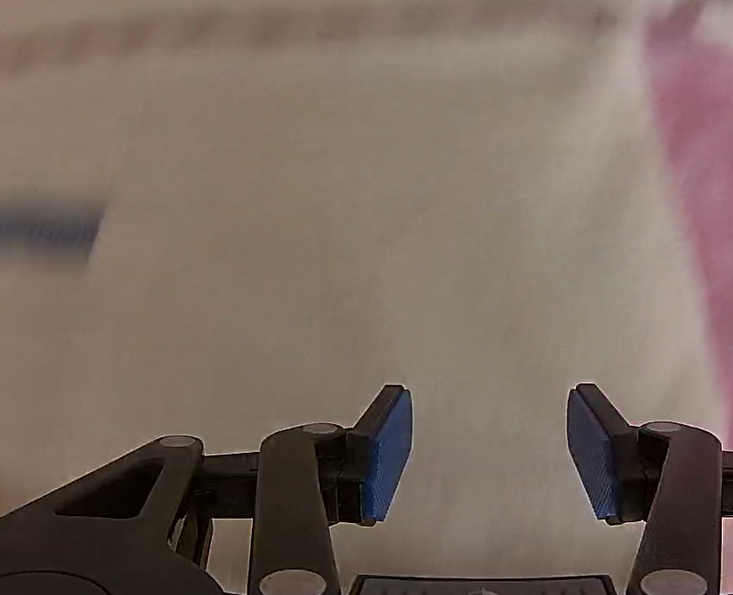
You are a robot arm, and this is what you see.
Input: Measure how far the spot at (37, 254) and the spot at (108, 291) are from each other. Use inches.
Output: 1.7
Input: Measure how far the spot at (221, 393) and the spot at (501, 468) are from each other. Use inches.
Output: 3.6
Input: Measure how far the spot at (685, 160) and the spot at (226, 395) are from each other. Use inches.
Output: 7.8
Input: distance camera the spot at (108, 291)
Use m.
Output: 0.228
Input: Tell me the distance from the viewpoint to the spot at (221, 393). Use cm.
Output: 20.5
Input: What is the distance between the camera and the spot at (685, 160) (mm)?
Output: 237
